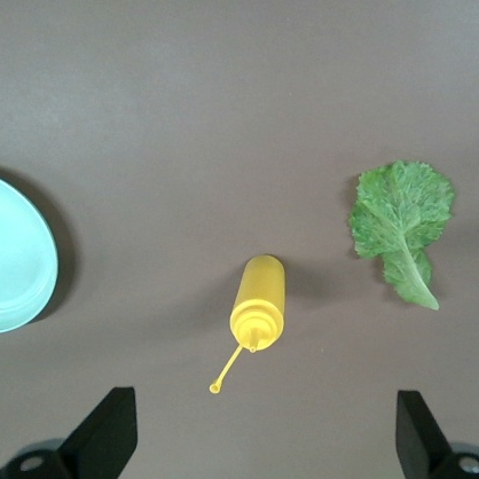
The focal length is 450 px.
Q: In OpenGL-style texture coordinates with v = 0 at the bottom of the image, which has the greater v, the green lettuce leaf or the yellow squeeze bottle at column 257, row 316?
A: the green lettuce leaf
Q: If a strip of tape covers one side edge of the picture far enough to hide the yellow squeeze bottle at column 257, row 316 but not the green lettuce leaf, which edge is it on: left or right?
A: left
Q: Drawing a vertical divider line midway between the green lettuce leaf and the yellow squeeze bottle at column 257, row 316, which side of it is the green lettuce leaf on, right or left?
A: right
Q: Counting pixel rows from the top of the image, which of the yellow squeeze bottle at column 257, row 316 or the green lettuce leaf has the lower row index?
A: the green lettuce leaf
